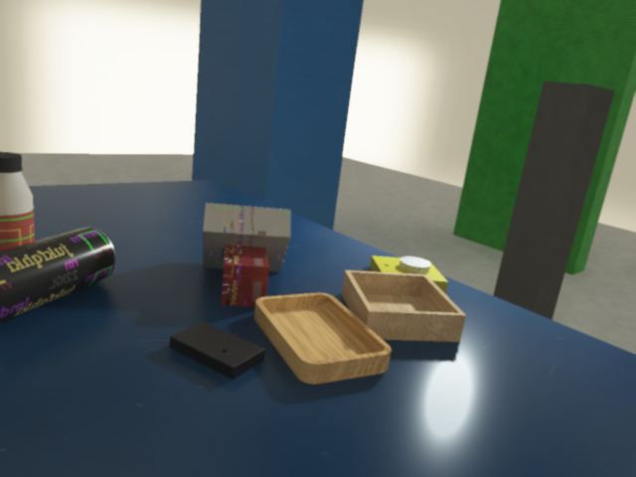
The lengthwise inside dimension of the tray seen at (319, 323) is 11.0cm.
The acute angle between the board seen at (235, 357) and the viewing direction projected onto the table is 60°.
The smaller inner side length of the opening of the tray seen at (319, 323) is 6.9cm.
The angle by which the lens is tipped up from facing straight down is 73°.
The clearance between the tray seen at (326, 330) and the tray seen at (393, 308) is 0.4cm.
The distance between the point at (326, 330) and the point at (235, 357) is 9.9cm.
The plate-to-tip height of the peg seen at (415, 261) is 0.9cm.
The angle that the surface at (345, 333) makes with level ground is 1°.
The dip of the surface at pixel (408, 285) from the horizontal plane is 90°.
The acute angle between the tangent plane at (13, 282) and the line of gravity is 26°.
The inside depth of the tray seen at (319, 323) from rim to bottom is 1.1cm.
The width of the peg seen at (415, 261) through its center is 3.6cm.
